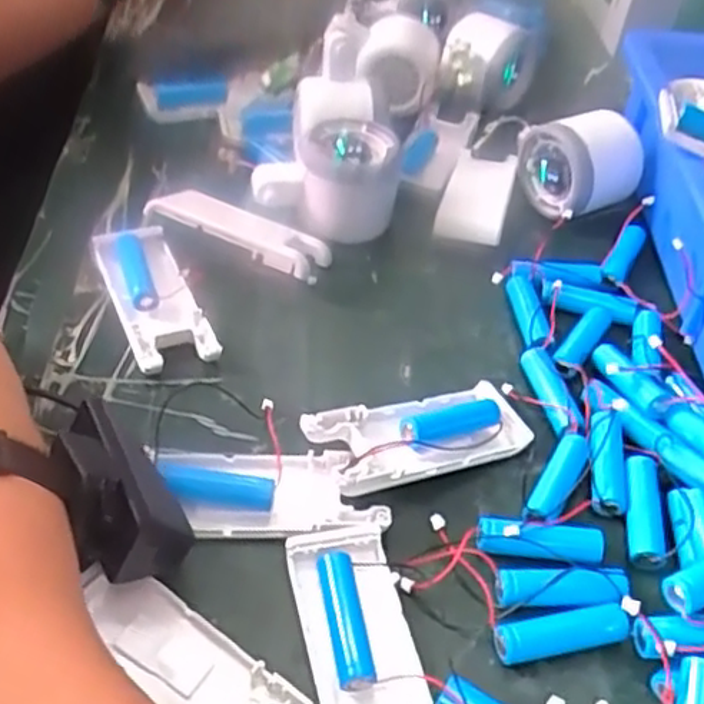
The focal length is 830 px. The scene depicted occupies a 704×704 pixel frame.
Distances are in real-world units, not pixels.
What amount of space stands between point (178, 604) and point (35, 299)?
191 mm

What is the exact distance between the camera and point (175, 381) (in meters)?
0.400

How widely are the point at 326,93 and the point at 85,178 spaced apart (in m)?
0.162

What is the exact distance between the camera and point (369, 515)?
346mm

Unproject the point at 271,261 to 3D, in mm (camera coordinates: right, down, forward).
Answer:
(-45, -50, 455)

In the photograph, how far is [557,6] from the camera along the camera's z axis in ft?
2.821

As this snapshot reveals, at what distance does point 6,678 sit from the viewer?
0.705 ft

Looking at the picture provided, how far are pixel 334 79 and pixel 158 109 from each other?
136mm

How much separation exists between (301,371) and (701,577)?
7.81 inches

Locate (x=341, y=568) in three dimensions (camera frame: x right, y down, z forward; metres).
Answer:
(-0.004, 0.084, 0.325)

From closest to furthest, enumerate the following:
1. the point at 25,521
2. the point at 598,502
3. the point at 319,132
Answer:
the point at 25,521 → the point at 598,502 → the point at 319,132

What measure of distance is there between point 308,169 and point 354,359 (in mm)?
121

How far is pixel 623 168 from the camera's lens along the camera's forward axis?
0.520 m

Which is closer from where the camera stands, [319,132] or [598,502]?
[598,502]

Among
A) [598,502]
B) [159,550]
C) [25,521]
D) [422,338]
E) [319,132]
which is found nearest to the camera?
[25,521]

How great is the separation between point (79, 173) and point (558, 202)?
30.1 centimetres

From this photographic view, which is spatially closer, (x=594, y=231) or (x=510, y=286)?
(x=510, y=286)

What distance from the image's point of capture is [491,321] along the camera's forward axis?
44.6cm

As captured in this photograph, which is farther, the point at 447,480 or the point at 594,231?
the point at 594,231

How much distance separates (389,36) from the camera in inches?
22.72

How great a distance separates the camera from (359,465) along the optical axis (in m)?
0.344

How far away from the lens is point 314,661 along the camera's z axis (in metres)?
0.310

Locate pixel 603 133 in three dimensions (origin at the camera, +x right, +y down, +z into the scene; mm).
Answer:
(151, -131, 503)
